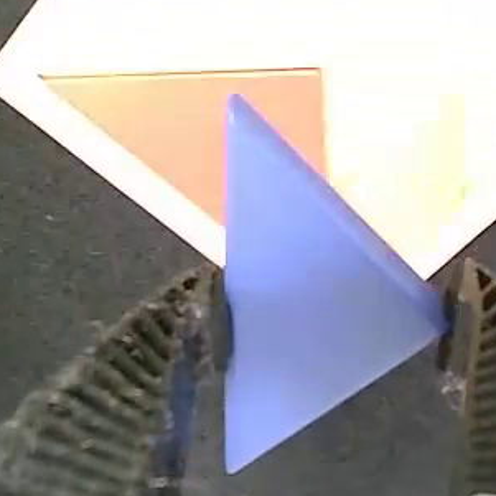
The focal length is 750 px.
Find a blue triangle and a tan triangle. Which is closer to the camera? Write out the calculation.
Blue triangle: pixel (330, 310), depth ≈ 12.3 cm
Tan triangle: pixel (165, 116), depth ≈ 19.4 cm
Compare the depths: 12.3 < 19.4
Closer to the camera: blue triangle
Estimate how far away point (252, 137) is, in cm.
11.5
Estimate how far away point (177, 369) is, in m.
0.10
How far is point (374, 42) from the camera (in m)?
0.19
